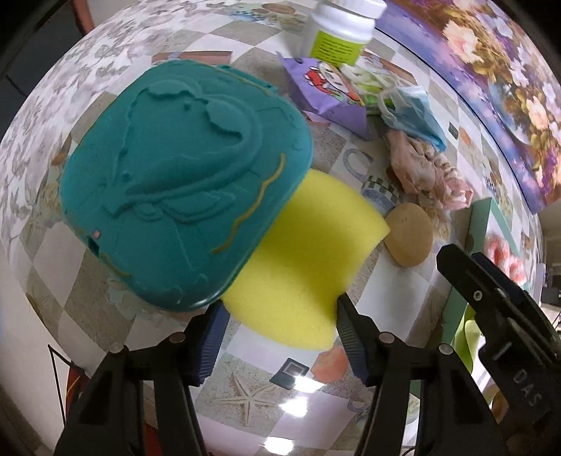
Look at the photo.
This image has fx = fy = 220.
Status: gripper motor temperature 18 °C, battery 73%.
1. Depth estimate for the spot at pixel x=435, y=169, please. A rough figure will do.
Around 15cm.
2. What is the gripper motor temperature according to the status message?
The gripper motor temperature is 18 °C.
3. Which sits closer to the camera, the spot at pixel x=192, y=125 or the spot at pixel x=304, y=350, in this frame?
The spot at pixel x=192, y=125.
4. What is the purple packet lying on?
The patterned tablecloth
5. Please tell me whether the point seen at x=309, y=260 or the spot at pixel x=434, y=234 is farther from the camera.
The spot at pixel x=434, y=234.
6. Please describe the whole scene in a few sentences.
A black gripper reaches over a patterned tablecloth, next to a large teal object with a raised design and a bright yellow rounded object. Around them are a purple wrapped packet, a crumpled blue-and-white item, a crumpled pinkish wrapper, a round tan item and a white-topped container with a green band. A green-edged container is at the right, and there is a floral pattern in the top right corner.
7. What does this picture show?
It shows a close view of a black gripper over a patterned tablecloth with a teal object, a yellow object and several small wrapped items.
